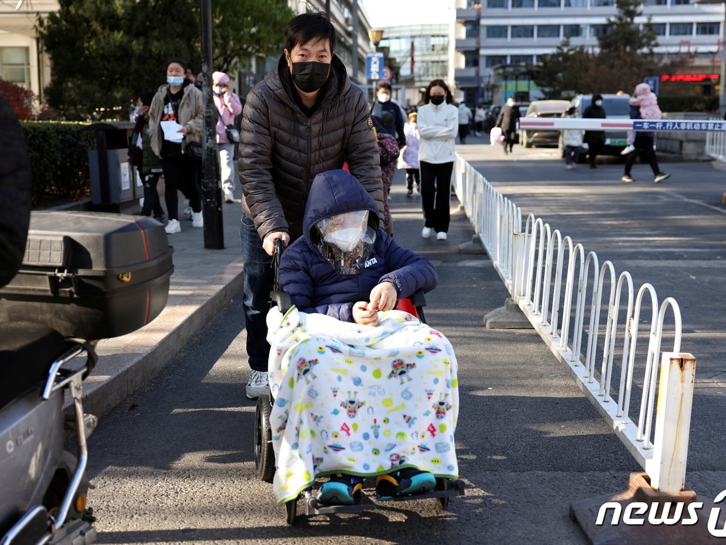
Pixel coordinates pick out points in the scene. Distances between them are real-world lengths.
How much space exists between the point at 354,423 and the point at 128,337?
3.10 metres

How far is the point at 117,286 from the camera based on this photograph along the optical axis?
9.59ft

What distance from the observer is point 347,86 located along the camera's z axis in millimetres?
4605

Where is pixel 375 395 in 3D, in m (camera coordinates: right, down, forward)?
(0.05, 0.47, 3.42)

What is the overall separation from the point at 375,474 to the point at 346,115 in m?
2.02

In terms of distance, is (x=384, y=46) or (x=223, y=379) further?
(x=384, y=46)

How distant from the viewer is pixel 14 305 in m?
3.05

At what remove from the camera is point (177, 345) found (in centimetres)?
640

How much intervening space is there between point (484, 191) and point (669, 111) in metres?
35.9

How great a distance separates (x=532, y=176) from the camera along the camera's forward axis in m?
22.0

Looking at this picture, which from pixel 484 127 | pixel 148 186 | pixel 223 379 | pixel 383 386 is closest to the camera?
pixel 383 386

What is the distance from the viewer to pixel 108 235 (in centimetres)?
295

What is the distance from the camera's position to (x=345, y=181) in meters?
4.03

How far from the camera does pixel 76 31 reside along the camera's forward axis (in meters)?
21.7

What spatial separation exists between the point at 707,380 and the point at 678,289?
9.52 ft

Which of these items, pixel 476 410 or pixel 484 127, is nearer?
pixel 476 410

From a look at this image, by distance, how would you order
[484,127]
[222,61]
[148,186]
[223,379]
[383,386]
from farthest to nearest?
[484,127] > [222,61] > [148,186] > [223,379] > [383,386]

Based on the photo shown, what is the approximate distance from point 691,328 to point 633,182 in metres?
13.4

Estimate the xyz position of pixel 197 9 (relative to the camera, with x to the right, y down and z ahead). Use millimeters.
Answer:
(-4243, -6734, 23194)

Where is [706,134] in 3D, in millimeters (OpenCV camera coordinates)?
(9476, -3817, 25040)

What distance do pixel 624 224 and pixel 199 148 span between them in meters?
6.04

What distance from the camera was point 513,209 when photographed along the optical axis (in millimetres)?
7633

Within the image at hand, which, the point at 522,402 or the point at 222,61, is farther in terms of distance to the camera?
the point at 222,61
